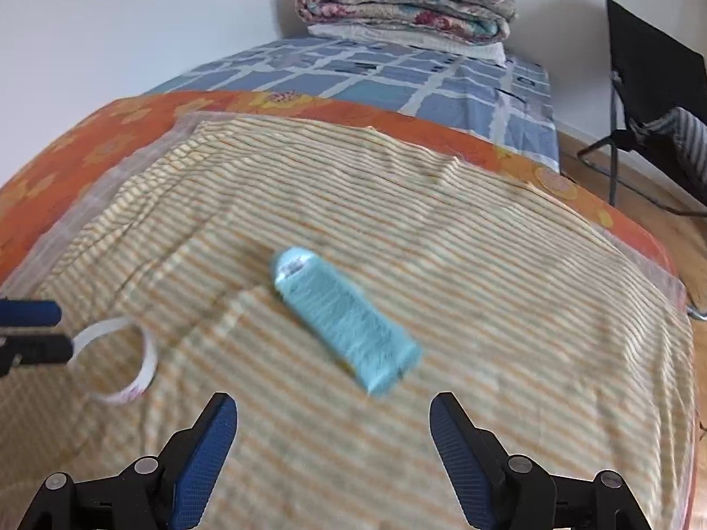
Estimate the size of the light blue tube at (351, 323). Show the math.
Physical size ≈ 10.1 cm
Opposite edges: (284, 251), (401, 377)
Size in pixels = sqrt((401 - 284)^2 + (377 - 251)^2) = 172 px
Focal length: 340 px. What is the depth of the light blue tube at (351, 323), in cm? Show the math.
Depth = focal length * physical size / size in pixels = 340 * 10.1 / 172 = 20.0 cm
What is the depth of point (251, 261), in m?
0.221
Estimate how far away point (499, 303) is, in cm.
20.2
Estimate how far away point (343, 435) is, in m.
0.159
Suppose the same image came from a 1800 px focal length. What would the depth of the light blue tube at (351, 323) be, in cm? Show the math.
Depth = focal length * physical size / size in pixels = 1800 * 10.1 / 172 = 105.7 cm
